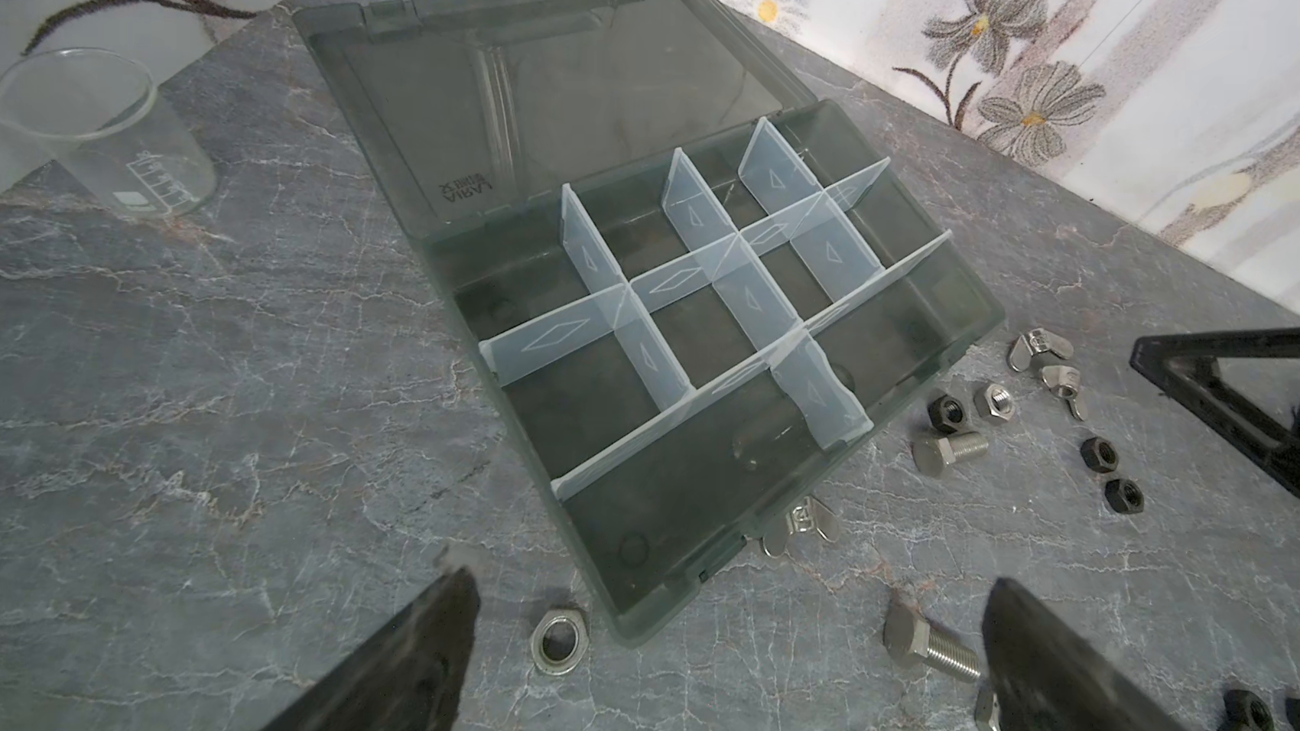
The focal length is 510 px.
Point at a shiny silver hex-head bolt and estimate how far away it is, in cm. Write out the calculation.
Position in the image: (916, 643)
Opposite edges: (884, 623), (977, 682)
Span in the image = sqrt((977 - 884)^2 + (682 - 623)^2) = 110 px
True span ≈ 5.7 cm
Depth = focal length * true span / span in the image = 510 * 5.7 / 110 = 26.4 cm
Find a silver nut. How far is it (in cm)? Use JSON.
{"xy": [992, 401], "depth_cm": 36.7}
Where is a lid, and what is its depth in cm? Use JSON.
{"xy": [498, 89], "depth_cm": 35.5}
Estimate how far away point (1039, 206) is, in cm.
49.5
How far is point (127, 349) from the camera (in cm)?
23.2
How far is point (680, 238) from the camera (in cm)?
34.5
